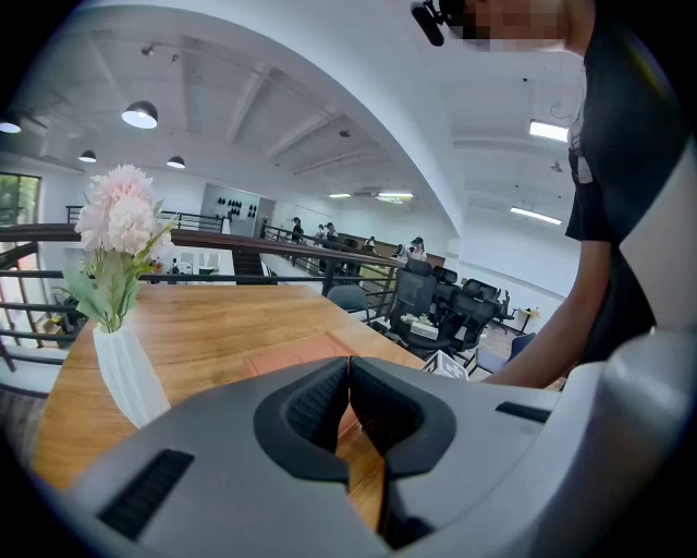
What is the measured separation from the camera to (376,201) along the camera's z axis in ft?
18.661

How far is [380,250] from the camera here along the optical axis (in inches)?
218.03

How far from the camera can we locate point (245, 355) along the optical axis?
1.265 feet

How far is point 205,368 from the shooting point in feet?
0.960

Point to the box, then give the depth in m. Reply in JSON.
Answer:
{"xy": [301, 354], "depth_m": 0.356}

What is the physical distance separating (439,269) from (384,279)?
80.5 centimetres

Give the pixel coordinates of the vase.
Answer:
(126, 371)

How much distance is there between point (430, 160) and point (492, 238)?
12.448 feet

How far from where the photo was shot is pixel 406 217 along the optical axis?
17.322ft

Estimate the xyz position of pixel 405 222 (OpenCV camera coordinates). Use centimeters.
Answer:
(195.2, -185.4, 529.7)

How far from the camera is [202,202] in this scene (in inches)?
164.94

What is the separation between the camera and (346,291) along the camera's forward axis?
121.4cm

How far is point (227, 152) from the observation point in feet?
12.557

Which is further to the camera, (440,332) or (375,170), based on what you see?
(375,170)

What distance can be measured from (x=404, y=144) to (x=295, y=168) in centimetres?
533.5

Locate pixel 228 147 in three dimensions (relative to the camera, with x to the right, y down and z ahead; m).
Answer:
(-3.869, -4.180, 3.776)

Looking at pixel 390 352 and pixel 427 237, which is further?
pixel 427 237

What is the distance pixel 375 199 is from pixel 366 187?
541 mm

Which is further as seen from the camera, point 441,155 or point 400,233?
point 400,233
